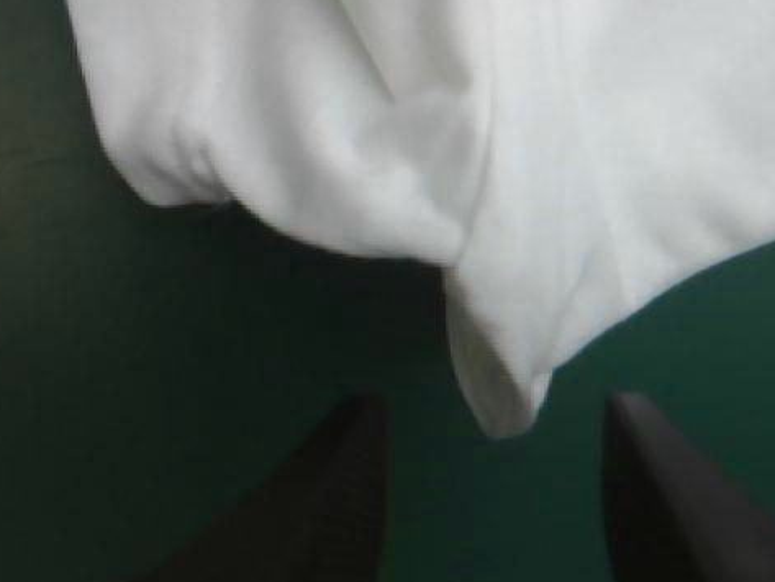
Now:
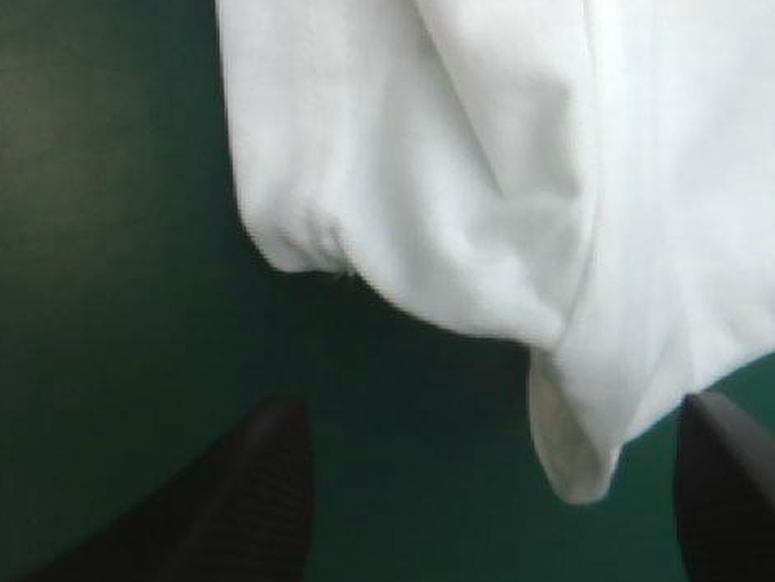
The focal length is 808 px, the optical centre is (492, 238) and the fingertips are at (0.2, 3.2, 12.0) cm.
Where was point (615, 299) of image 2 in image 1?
[520, 203]
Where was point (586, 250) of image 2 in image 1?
[484, 149]
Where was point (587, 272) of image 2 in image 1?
[486, 173]
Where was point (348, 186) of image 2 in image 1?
[217, 100]
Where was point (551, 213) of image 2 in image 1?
[443, 111]
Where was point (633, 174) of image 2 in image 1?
[534, 60]
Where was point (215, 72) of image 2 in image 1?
out of view
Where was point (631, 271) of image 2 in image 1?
[538, 171]
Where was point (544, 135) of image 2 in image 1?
[428, 19]
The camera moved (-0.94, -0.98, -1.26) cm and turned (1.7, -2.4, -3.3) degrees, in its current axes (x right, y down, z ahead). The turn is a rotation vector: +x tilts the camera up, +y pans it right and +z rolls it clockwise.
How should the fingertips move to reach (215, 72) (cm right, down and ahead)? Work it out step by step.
In image 1: out of view, so can't triangulate
Depth ≈ 14.8 cm
Right of the camera = (x - centre x) * depth / focal length = (215 - 492) * 14.8 / 808 = -5.1 cm
Down from the camera = (y - centre y) * depth / focal length = (72 - 238) * 14.8 / 808 = -3.0 cm
Offset = (right, down, depth) - fingertips = (-5.1, -3.0, 14.8) - (0.2, 3.2, 12.0) = (-5.3, -6.2, 2.8) cm
Between the fingers? no
